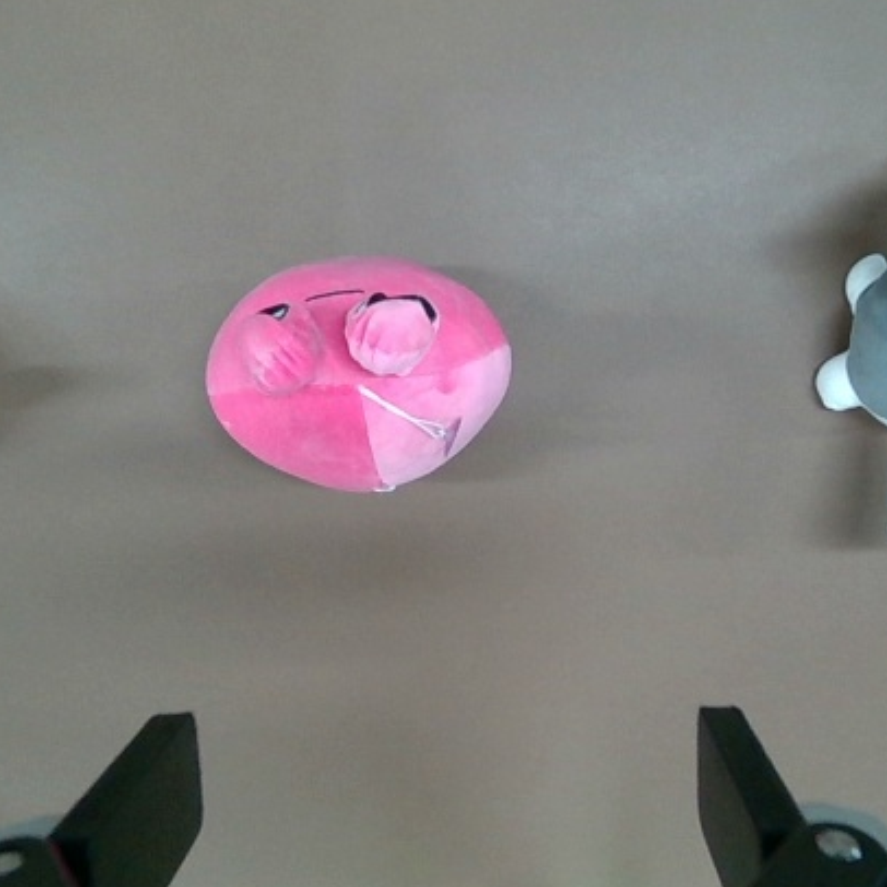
Left or right of the claw is the pink toy located at [357, 368]? left
Report the distance the pink toy located at [357, 368] lies ahead of the fingertips along the gripper's heading. Use cm. 31.1
End effector frame, image vertical: up or down toward the pink toy located at [357, 368]? up
